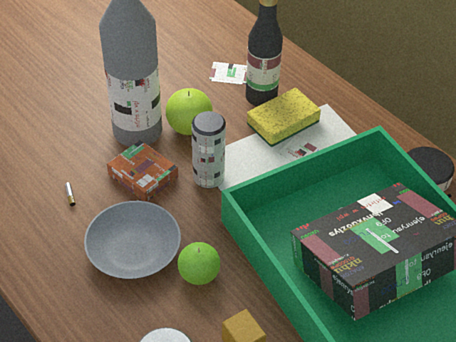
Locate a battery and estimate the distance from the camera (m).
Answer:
(70, 194), 1.246 m

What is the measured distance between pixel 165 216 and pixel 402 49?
792 millimetres

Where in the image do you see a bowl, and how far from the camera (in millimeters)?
(132, 239), 1198 millimeters

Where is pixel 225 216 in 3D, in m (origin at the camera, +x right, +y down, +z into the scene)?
(-0.004, 0.071, 1.201)

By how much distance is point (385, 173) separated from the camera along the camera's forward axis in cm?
129.7

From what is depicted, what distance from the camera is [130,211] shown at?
1219 millimetres

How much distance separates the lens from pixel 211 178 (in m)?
1.248

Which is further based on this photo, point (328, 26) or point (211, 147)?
point (328, 26)

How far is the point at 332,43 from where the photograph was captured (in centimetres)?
190.5

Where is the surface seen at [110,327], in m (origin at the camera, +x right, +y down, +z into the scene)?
(-0.169, 0.225, 1.100)

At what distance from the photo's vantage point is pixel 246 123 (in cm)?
137.1

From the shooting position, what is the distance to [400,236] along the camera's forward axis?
1093mm

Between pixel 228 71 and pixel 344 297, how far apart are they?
1.887 feet

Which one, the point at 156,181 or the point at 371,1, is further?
the point at 371,1

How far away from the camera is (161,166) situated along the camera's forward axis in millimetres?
1268

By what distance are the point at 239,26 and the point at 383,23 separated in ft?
1.220

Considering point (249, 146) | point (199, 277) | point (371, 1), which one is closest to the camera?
point (199, 277)

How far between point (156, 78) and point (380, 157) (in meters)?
0.398

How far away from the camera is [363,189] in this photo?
127.3cm
